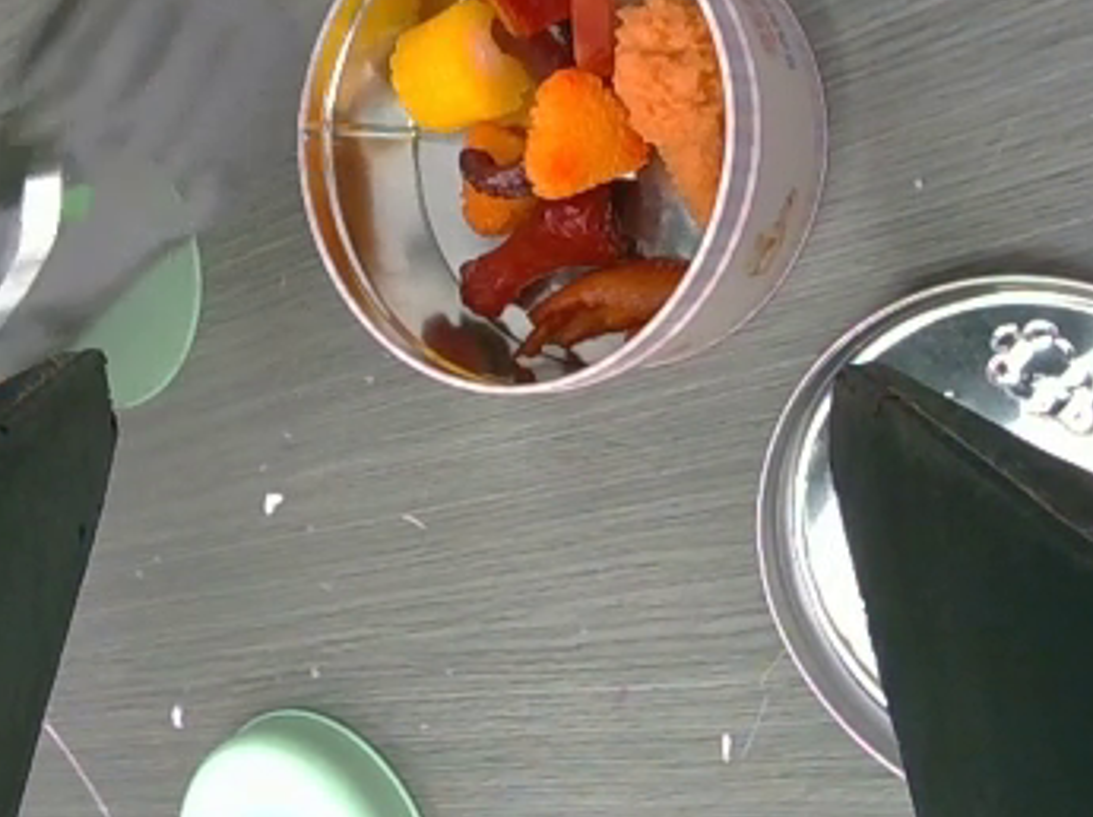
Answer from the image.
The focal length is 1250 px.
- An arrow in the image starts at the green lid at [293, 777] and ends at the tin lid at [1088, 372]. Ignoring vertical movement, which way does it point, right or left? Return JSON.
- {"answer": "right"}
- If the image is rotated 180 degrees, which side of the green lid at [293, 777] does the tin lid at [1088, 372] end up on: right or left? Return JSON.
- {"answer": "left"}
